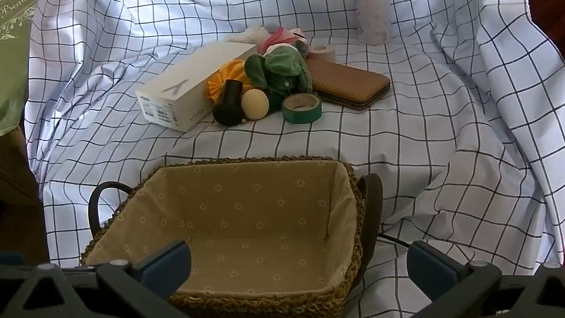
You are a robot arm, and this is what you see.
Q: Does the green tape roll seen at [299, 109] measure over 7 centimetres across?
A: no
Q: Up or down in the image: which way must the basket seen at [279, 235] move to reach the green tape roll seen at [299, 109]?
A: up
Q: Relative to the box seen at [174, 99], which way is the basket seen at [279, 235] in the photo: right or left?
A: right
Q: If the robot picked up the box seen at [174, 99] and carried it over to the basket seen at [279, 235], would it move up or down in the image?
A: down
